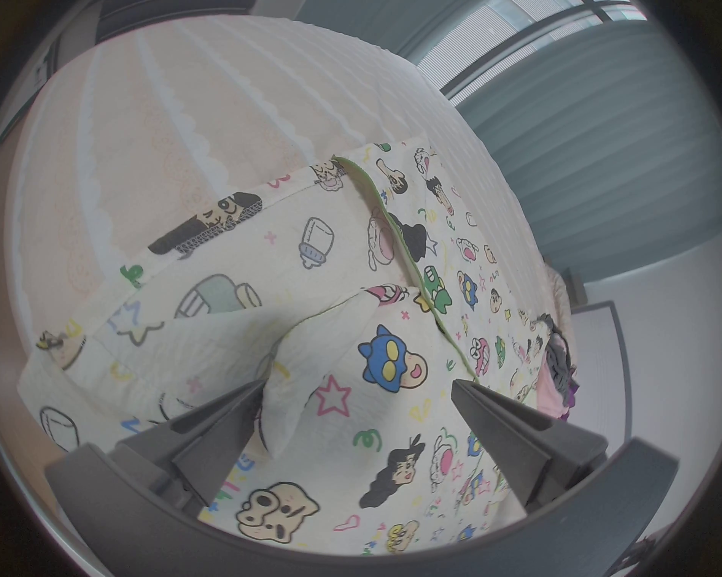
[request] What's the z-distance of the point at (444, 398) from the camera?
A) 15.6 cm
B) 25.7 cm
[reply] A) 15.6 cm
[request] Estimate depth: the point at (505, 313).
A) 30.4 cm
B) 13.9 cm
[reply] A) 30.4 cm
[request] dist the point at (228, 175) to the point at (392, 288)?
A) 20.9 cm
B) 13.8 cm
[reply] B) 13.8 cm
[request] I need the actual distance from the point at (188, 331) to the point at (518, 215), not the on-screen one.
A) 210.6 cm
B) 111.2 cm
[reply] B) 111.2 cm
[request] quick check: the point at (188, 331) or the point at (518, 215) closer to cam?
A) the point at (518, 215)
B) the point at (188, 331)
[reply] B) the point at (188, 331)
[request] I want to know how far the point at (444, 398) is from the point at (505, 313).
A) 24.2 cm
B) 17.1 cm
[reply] A) 24.2 cm
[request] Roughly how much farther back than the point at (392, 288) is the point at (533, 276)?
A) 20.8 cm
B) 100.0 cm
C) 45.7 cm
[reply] C) 45.7 cm
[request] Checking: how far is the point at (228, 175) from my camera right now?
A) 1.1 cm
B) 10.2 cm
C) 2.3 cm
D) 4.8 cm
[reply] B) 10.2 cm
